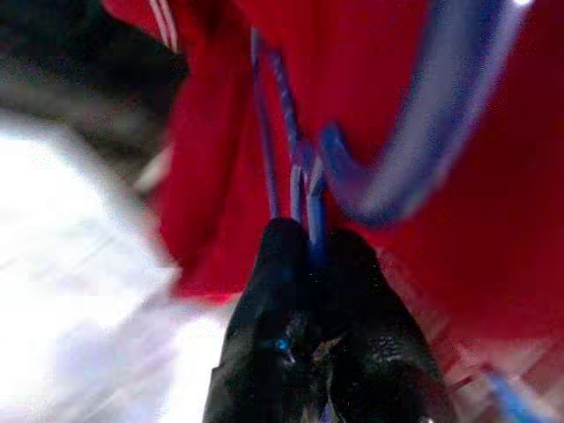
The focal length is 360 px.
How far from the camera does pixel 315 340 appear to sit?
6.2cm

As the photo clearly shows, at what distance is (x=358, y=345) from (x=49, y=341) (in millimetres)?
429

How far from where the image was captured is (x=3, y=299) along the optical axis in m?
0.37

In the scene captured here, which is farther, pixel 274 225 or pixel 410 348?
pixel 274 225

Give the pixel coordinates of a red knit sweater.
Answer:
(458, 158)

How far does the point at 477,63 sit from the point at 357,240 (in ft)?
0.14

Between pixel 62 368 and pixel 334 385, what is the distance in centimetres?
41.2

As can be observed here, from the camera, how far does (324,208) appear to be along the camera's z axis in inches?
3.26

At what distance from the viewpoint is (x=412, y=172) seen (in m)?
0.07

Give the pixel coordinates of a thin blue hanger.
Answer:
(299, 189)

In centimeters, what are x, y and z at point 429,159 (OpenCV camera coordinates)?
(2.6, -0.9, 6.4)

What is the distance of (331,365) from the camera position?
6.1cm

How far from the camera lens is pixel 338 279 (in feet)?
0.23

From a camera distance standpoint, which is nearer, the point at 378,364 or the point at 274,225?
the point at 378,364

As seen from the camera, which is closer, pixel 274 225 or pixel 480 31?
pixel 480 31

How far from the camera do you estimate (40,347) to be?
36.3cm

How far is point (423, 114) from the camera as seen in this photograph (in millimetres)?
61

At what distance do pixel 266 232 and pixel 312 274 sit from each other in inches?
0.69

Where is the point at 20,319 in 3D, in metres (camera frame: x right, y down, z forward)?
(-0.272, 0.116, 0.369)
